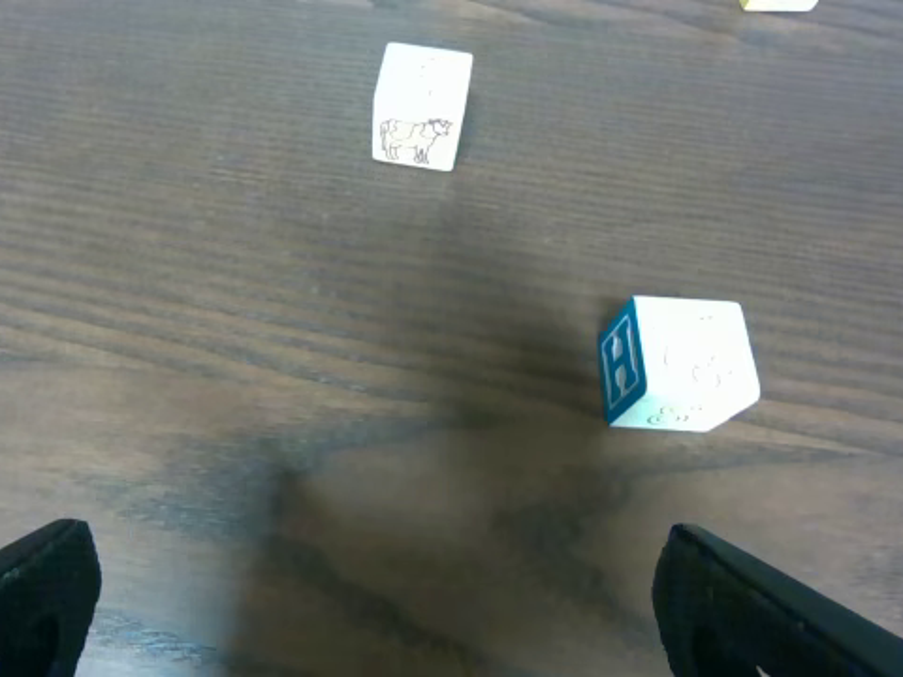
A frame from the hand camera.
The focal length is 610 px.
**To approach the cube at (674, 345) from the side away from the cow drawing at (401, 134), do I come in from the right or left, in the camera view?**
Right.

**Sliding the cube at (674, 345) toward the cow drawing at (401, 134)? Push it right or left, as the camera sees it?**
Left.

